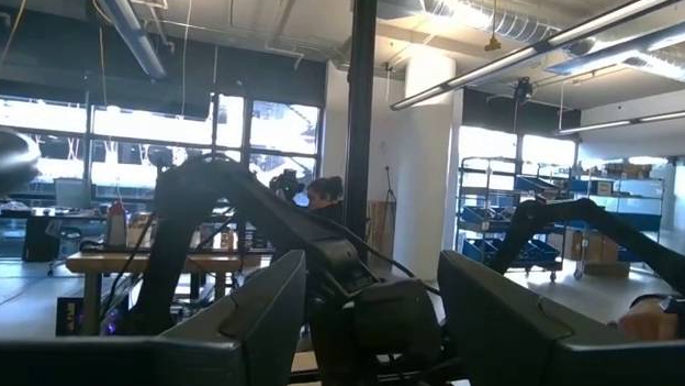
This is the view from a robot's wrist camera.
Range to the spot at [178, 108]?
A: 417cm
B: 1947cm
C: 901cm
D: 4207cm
A: 417cm

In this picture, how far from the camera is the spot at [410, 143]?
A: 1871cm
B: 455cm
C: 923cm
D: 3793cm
B: 455cm

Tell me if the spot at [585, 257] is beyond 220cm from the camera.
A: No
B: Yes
B: Yes

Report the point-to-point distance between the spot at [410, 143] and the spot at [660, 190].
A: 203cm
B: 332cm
B: 332cm

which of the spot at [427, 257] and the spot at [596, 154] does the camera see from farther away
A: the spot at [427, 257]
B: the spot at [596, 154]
B: the spot at [596, 154]

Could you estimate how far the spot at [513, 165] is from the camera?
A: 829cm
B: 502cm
B: 502cm

